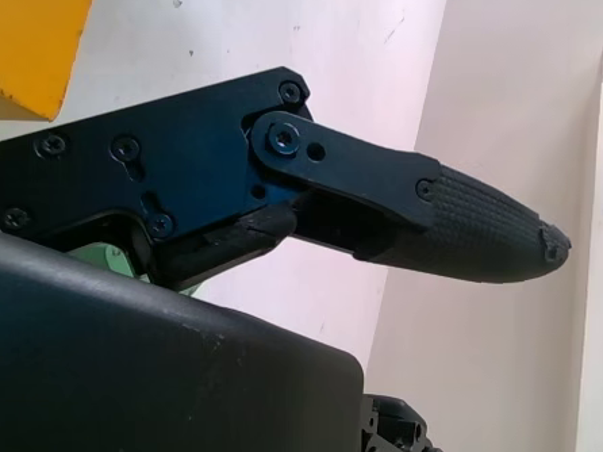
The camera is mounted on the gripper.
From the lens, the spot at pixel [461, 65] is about 0.885 m away.
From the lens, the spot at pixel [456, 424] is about 0.636 m away.
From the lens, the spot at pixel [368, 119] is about 0.565 m away.
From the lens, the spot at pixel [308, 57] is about 0.414 m away.
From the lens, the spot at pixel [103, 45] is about 0.223 m away.
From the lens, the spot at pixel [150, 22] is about 0.248 m away.
